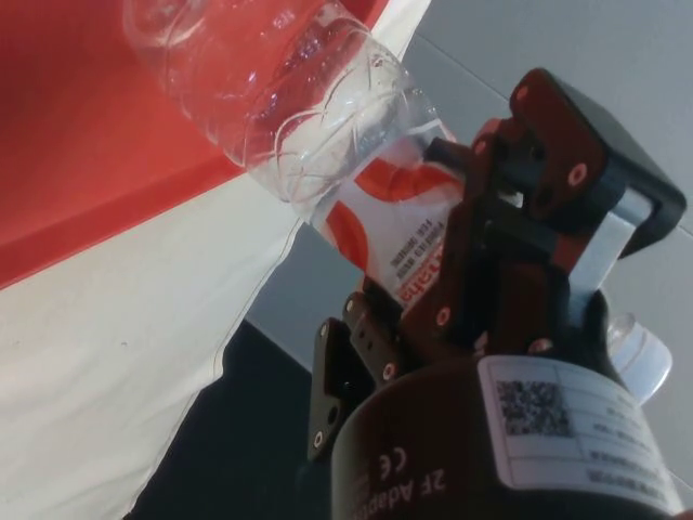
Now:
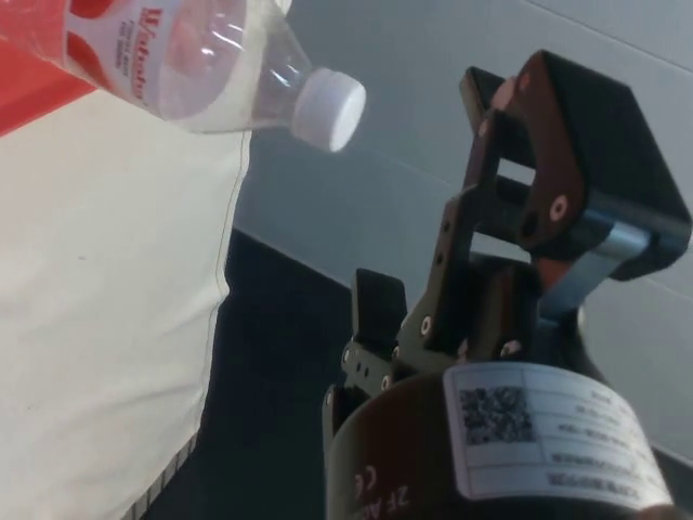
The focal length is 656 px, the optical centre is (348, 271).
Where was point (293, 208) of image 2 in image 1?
[284, 287]
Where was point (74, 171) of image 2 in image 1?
[160, 254]
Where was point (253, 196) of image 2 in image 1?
hidden
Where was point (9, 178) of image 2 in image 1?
[107, 259]
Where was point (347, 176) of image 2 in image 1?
[350, 268]
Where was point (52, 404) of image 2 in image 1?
[29, 493]
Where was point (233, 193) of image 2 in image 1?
[263, 278]
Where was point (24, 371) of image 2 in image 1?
[23, 459]
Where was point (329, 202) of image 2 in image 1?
[324, 289]
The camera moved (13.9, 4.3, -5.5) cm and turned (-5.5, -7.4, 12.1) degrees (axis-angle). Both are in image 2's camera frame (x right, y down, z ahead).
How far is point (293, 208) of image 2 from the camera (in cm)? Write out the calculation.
Same point in image 1: (284, 287)
Lens distortion: small
Corrected for the turn = (284, 287) rotated by (5.5, 7.4, -12.1) degrees = (366, 229)
Disparity in x = 366 − 293 = 73 px
Pixels from centre = 366 − 348 = 18 px
Depth = (focal length × move right − pixels from centre × move ahead) ÷ disparity = (656 × 13.9 − 18 × (-5.5)) ÷ 73 = (9118.4 − (-99)) ÷ 73 = 9217.4 ÷ 73 = 126.3 cm
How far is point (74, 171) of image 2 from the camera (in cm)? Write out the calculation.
Same point in image 1: (160, 254)
Lens distortion: small
Corrected for the turn = (160, 254) rotated by (5.5, 7.4, -12.1) degrees = (242, 223)
Disparity in x = 242 − 74 = 168 px
Pixels from centre = 242 − 348 = -106 px
Depth = (focal length × move right − pixels from centre × move ahead) ÷ disparity = (656 × 13.9 − (-106) × (-5.5)) ÷ 168 = (9118.4 − 583) ÷ 168 = 8535.4 ÷ 168 = 50.8 cm
